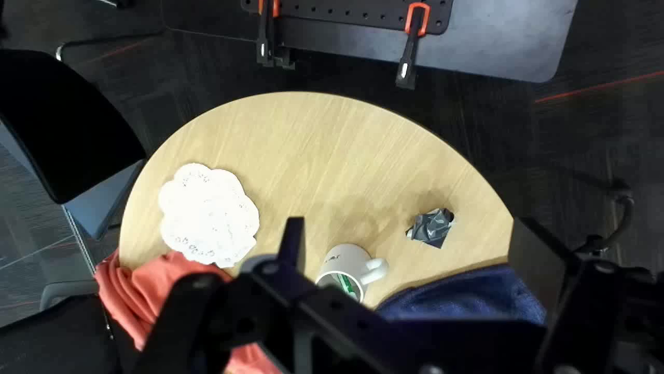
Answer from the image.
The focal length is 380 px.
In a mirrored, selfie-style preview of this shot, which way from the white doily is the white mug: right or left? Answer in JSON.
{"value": "left"}

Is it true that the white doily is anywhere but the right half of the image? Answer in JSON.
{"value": "yes"}

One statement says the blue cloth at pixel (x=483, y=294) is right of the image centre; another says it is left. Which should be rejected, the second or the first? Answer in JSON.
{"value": "the second"}

